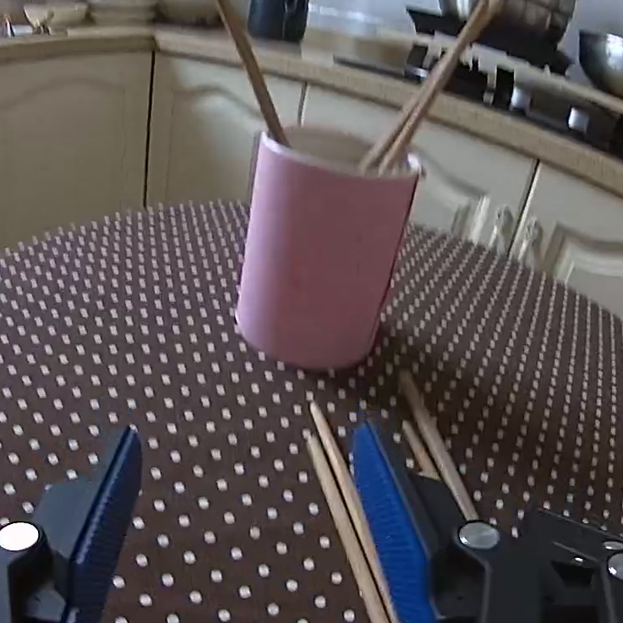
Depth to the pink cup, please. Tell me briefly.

Depth: 23.6 cm.

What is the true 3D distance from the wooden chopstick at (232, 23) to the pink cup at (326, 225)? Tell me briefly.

Close to 10.2 cm.

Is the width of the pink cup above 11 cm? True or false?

False.

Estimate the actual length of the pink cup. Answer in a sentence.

I make the pink cup about 13.5 cm.

